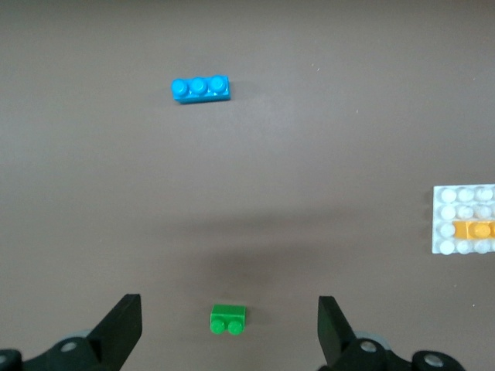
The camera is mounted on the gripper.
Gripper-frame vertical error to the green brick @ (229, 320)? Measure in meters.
Go 0.208 meters down.

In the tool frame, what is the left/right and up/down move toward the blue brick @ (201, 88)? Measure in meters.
Move the gripper 0.070 meters to the left and 0.197 meters up.

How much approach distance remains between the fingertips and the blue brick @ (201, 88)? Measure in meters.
Still 0.345 meters.

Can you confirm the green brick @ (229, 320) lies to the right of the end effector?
no

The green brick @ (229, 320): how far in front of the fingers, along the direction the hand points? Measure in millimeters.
About 358 millimeters along the axis.

